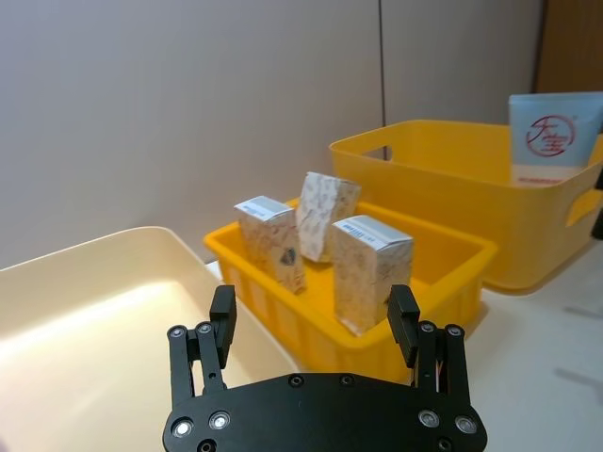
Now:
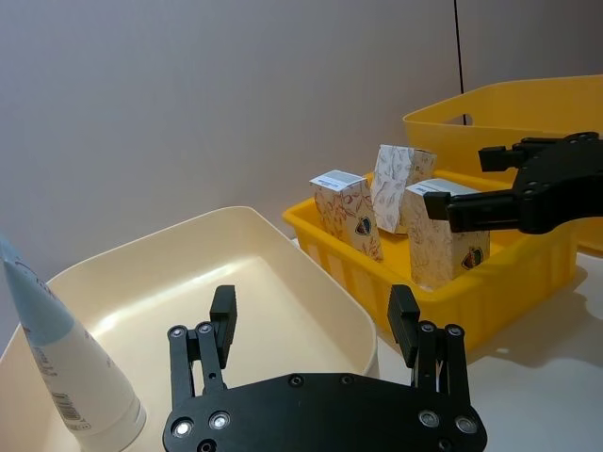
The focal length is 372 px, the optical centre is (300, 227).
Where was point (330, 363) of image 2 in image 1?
hidden
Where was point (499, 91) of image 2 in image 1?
[417, 128]
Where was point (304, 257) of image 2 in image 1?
hidden
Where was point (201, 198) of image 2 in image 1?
[111, 215]
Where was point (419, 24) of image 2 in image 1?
[349, 57]
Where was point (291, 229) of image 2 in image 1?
[210, 254]
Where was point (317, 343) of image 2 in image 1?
[236, 383]
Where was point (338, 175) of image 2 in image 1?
[265, 202]
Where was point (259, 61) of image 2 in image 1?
[186, 74]
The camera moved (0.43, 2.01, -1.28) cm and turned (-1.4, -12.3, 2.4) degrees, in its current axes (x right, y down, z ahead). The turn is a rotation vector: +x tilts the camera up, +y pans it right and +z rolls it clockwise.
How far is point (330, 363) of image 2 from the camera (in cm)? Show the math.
Same point in image 1: hidden, so can't triangulate
Estimated depth ≈ 29.8 cm
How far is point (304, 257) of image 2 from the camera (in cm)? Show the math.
Same point in image 1: hidden, so can't triangulate
Estimated depth ≈ 30.9 cm
